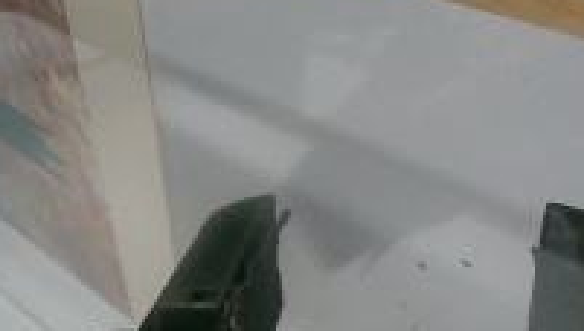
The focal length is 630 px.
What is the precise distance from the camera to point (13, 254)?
28.0cm

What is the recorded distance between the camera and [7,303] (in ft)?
0.85

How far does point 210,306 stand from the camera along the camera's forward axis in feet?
0.23

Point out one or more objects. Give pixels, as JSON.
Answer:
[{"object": "clear pane", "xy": [428, 117]}]

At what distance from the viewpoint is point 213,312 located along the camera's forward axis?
71 millimetres
